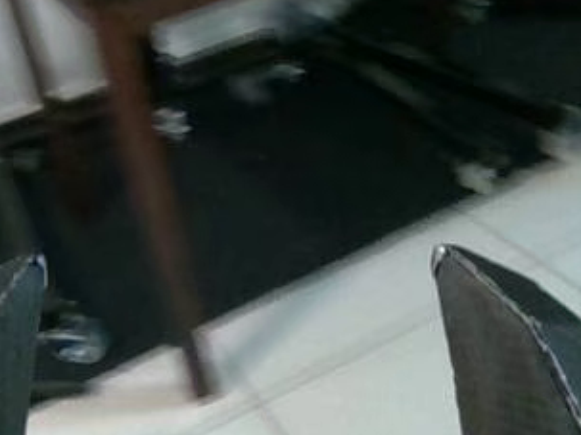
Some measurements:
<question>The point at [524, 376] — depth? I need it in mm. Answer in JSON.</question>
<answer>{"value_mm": 91}</answer>
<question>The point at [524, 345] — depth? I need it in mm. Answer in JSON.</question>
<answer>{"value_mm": 92}</answer>
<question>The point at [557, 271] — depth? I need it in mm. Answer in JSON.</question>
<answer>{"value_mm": 1274}</answer>
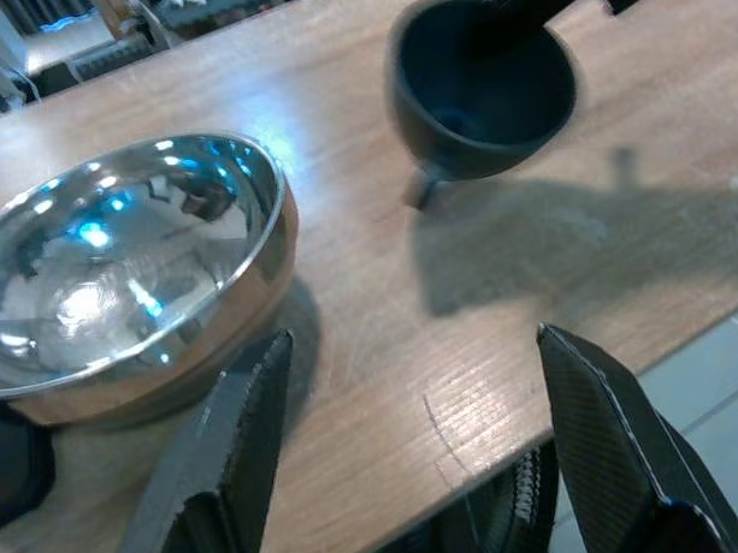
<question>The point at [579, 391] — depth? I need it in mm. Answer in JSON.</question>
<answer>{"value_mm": 89}</answer>
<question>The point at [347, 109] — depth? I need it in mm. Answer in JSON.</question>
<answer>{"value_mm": 424}</answer>
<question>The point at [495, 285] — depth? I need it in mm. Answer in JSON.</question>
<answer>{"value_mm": 258}</answer>
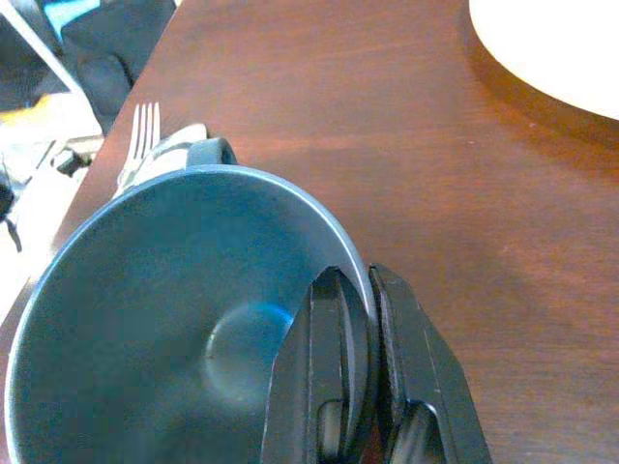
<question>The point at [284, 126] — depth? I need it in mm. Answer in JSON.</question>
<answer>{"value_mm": 275}</answer>
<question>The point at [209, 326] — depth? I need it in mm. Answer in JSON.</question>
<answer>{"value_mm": 156}</answer>
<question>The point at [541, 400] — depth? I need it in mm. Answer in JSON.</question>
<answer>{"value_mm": 143}</answer>
